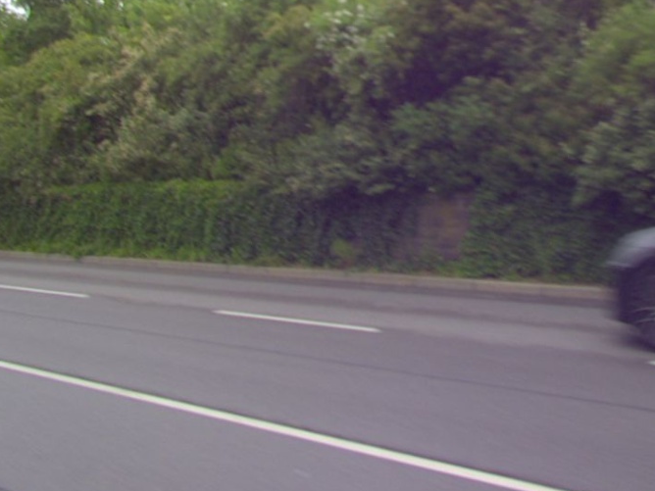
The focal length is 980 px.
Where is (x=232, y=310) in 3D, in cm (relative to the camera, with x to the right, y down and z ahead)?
(-117, 79, 1269)

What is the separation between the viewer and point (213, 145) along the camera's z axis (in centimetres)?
2041

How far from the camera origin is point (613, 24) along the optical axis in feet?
44.8

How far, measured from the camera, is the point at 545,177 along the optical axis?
13.0 meters

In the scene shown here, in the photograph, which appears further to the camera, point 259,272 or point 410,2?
point 259,272

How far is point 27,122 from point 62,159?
369 centimetres

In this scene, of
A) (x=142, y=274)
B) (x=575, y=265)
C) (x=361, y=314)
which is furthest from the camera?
(x=142, y=274)

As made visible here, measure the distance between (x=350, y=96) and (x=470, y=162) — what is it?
10.5 feet

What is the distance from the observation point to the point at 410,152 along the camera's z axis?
1519cm

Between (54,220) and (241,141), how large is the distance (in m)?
5.77

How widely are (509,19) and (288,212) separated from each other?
5217mm

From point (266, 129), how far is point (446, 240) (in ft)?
18.2

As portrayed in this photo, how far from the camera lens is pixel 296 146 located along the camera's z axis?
693 inches

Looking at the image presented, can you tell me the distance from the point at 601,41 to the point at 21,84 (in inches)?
707

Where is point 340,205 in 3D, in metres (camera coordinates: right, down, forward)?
(0.25, -0.66, 16.28)

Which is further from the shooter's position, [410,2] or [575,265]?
[410,2]

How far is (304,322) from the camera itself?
11385mm

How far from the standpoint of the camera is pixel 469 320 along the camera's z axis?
1085 centimetres

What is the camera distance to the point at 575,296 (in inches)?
479

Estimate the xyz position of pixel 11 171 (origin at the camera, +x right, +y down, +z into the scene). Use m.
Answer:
(-7.72, -1.80, 25.06)

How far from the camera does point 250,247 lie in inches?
697

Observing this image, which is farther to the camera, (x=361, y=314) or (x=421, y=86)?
(x=421, y=86)

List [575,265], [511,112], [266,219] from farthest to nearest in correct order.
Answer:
1. [266,219]
2. [511,112]
3. [575,265]
